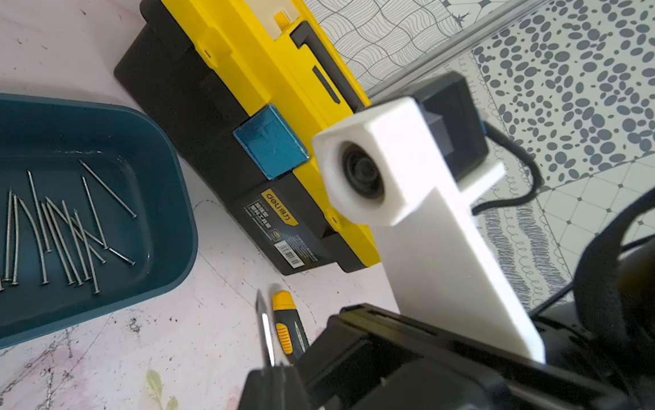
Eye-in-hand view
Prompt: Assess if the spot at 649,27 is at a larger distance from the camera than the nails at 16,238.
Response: Yes

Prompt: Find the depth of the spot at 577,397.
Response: 10.9 cm

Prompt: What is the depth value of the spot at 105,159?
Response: 35.6 cm

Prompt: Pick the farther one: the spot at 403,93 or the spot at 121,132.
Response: The spot at 121,132

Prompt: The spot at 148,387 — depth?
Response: 33.8 cm

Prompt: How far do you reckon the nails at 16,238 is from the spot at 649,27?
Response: 93.2 cm

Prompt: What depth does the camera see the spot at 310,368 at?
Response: 13.8 cm

